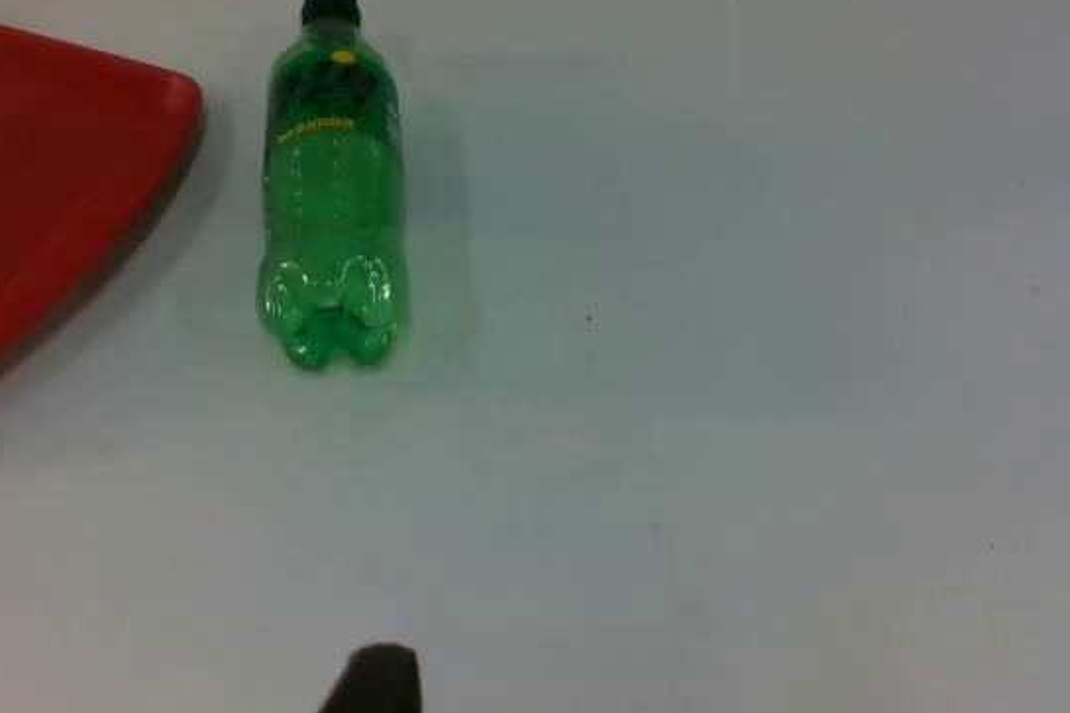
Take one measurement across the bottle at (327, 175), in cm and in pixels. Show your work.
Actual span ≈ 6.0 cm
Edges: (264, 175), (401, 175)
Apparent span = 401 - 264 = 137 px
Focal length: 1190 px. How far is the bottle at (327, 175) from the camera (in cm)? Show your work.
Distance = focal length × actual span / apparent span = 1190 × 6.0 / 137 = 52.1 cm
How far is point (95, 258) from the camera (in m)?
0.535
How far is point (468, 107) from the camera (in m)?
0.634
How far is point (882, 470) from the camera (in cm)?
47.7
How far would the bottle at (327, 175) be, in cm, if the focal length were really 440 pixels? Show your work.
Distance = focal length × actual span / apparent span = 440 × 6.0 / 137 = 19.3 cm
